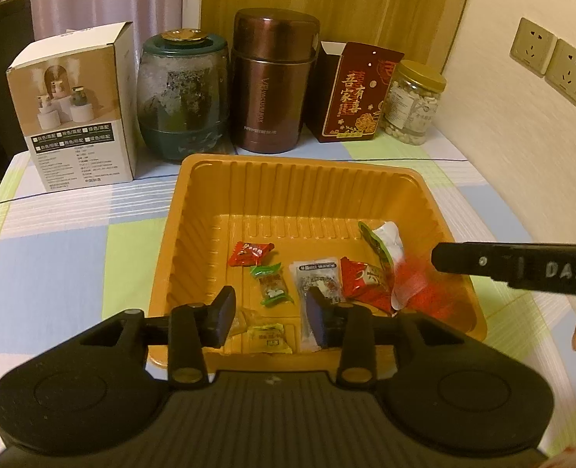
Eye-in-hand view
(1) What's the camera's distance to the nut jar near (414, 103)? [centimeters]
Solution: About 43 centimeters
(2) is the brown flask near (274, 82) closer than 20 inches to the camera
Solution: Yes
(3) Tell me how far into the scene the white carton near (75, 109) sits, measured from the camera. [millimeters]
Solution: About 225 millimeters
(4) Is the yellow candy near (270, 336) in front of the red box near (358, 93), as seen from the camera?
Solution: Yes
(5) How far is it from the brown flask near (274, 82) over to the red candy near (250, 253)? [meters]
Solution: About 0.22 meters
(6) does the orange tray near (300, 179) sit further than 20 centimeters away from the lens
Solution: Yes
